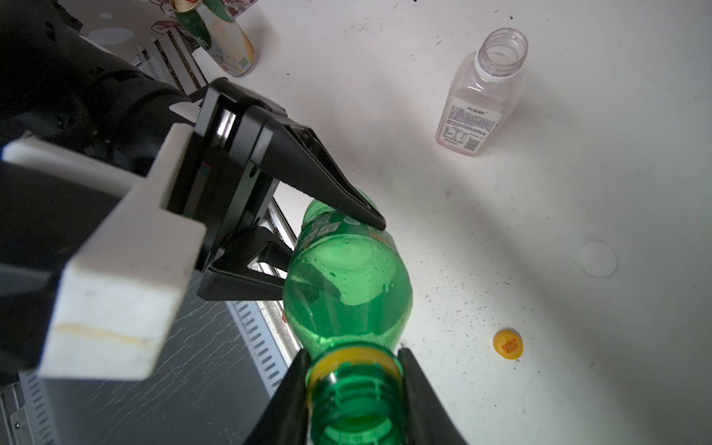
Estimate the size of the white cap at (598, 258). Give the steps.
Real size ≈ 4.2 cm
Opposite edges: (595, 276), (602, 241)
Size in the image = √((602 − 595)² + (276 − 241)²) = 36 px
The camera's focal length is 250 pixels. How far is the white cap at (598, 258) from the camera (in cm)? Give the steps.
Depth = focal length × real size ÷ size in the image = 250 × 4.2 ÷ 36 = 29.2 cm
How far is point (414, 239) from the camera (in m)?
0.349
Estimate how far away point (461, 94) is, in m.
0.252
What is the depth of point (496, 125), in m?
0.269
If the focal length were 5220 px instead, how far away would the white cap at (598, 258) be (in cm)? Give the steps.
Depth = focal length × real size ÷ size in the image = 5220 × 4.2 ÷ 36 = 609.0 cm
